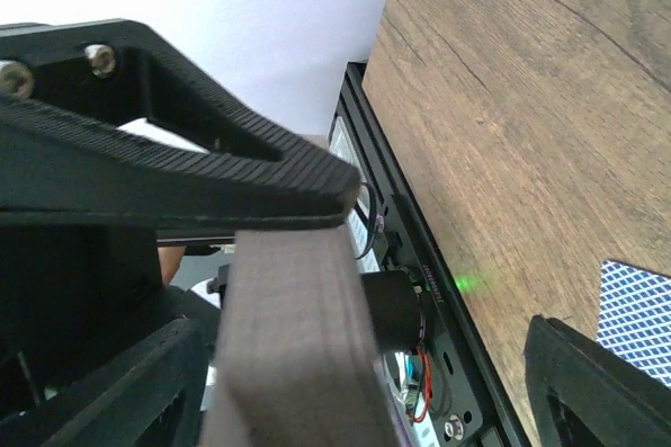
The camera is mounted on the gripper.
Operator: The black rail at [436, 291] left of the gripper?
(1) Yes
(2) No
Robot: (2) No
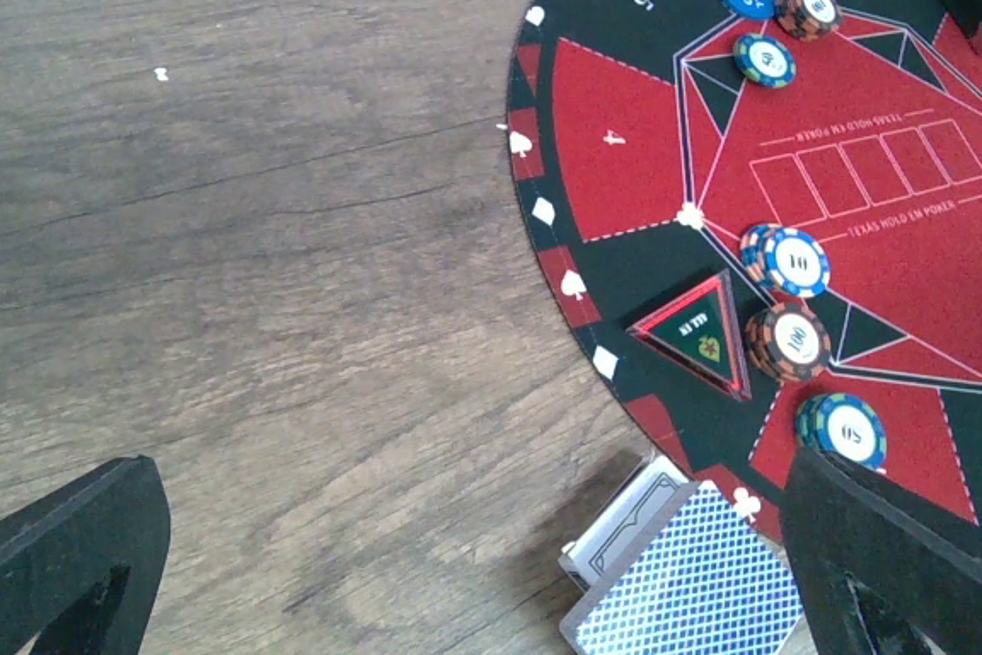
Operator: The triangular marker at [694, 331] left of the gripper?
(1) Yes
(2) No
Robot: (2) No
